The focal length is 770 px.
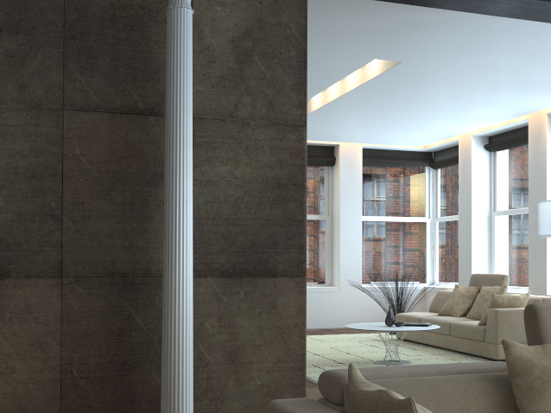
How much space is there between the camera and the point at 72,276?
15.3 ft

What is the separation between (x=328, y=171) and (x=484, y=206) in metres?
2.71

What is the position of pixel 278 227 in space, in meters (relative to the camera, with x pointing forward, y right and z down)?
(5.05, 0.02, 0.14)

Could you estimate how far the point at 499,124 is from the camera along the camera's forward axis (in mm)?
10739

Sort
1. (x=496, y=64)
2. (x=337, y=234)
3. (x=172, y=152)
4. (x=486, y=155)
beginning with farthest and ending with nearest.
(x=337, y=234)
(x=486, y=155)
(x=496, y=64)
(x=172, y=152)

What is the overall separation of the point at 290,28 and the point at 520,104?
4877 mm

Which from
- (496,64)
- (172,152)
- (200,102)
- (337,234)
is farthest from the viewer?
(337,234)

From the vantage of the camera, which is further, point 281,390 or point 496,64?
point 496,64

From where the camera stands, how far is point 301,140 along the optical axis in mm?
5130

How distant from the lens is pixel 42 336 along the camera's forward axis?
15.1 ft

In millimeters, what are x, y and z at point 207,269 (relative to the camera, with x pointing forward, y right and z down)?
(4895, -429, 399)

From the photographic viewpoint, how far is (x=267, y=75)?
5092mm

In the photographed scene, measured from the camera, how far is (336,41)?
6.66 metres

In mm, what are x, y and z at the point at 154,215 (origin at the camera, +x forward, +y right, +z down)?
(4825, -750, 59)

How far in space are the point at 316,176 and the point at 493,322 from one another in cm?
525

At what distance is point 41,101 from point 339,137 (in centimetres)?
754

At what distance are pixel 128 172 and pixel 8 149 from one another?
0.69 meters

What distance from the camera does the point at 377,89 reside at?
8.48 metres

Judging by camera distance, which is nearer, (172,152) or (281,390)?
(172,152)

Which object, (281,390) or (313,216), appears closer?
(281,390)

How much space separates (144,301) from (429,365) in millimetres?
2337

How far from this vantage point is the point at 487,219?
11446 millimetres

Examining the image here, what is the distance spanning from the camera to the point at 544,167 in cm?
969
